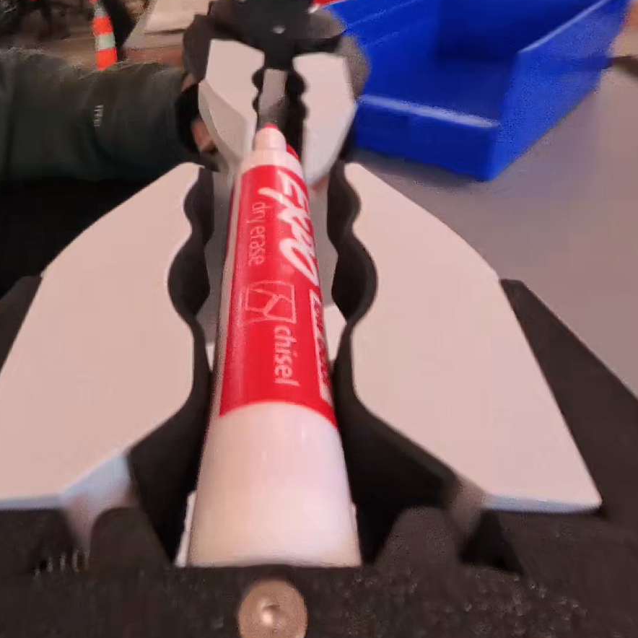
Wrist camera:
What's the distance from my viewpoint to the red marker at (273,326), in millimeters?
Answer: Somewhere near 83 mm.
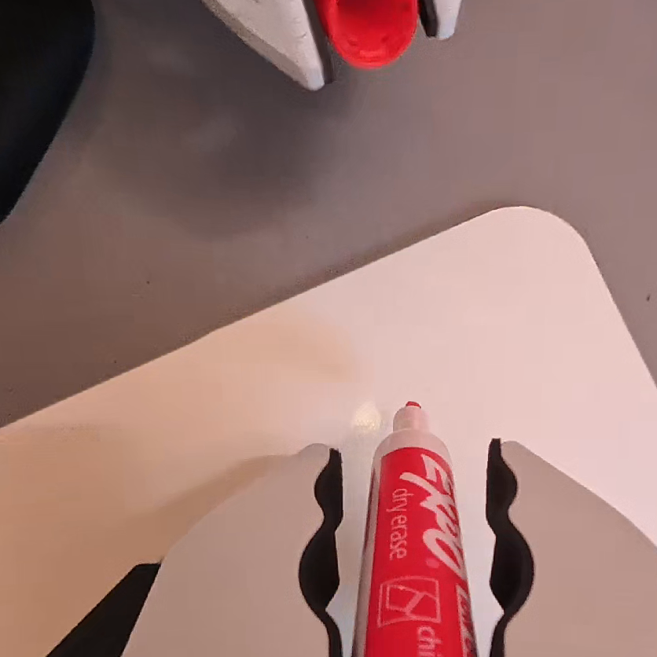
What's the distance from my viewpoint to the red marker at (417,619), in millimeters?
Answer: Somewhere near 74 mm.
